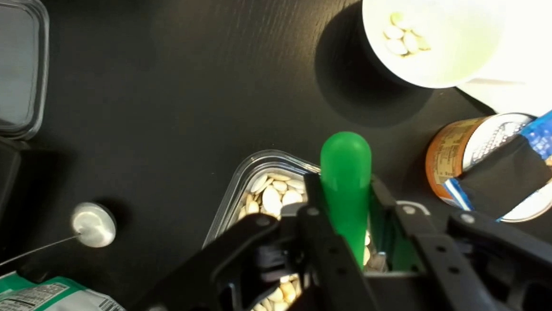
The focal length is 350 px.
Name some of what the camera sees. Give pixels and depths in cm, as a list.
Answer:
- green spoon (347, 171): 14.6 cm

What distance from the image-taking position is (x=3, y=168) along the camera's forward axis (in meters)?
0.262

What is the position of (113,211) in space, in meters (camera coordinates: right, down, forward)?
(-0.144, 0.050, 0.312)

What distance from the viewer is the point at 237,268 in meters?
0.100

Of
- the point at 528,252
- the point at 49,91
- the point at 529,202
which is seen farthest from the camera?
the point at 49,91

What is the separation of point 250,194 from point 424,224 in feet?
0.579

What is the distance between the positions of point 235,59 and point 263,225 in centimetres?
22.9

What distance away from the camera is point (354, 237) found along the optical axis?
154 mm

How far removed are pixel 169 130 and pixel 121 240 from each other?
0.108 metres

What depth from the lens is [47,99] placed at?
12.07 inches

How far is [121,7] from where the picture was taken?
12.16 inches

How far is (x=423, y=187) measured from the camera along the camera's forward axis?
32.8 cm

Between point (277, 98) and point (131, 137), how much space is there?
135mm

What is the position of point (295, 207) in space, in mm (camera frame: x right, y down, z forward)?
(8, 22, 145)

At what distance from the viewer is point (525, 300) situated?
0.101 meters

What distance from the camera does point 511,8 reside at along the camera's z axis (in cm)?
32.8

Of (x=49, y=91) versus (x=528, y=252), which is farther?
(x=49, y=91)

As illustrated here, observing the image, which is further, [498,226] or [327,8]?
[327,8]
